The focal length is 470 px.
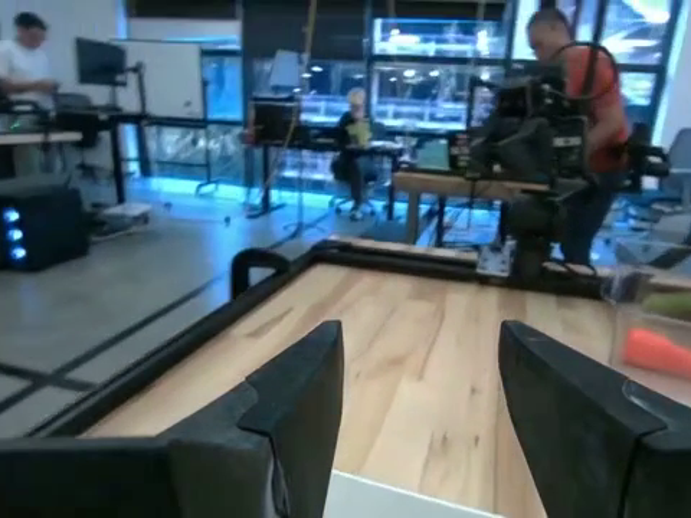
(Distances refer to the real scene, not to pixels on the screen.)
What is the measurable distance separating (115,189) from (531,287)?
14.706ft

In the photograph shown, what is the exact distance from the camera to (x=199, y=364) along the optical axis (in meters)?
0.501

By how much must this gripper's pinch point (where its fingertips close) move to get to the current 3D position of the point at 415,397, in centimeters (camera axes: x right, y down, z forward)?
(5.0, 11.4, 33.7)

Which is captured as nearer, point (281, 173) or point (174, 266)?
point (174, 266)

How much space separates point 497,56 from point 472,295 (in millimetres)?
4016

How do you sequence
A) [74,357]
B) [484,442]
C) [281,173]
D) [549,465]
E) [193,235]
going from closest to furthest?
1. [549,465]
2. [484,442]
3. [74,357]
4. [193,235]
5. [281,173]

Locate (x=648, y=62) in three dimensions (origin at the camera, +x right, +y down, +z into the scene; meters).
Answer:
(2.573, -1.672, 3.769)

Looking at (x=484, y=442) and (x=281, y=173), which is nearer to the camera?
(x=484, y=442)

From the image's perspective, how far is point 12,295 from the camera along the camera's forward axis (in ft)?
9.312

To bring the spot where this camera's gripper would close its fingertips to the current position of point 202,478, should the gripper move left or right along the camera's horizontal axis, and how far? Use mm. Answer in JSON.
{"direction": "left", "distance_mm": 31}

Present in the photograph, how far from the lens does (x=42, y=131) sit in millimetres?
3383

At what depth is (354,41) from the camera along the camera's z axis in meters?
4.391

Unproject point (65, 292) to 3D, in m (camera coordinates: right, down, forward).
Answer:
(-1.682, 0.205, 2.917)

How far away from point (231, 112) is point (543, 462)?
201.26 inches

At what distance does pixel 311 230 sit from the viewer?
4296 millimetres

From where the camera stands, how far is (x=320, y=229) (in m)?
4.307

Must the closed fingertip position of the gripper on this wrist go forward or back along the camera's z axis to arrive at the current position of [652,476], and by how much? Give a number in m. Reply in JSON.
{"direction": "back", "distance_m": 0.056}

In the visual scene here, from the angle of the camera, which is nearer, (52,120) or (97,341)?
(97,341)

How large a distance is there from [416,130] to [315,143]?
96.0cm

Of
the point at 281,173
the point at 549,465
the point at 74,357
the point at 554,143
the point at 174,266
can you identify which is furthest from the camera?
the point at 281,173

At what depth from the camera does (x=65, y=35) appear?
4604 millimetres

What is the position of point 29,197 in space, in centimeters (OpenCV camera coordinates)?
(-202.8, -39.4, 313.5)

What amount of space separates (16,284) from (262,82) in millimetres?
2863

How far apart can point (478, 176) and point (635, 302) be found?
0.263 m

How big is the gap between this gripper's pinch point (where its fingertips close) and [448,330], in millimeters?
502

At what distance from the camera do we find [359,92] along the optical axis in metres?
4.452

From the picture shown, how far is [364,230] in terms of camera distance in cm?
386.4
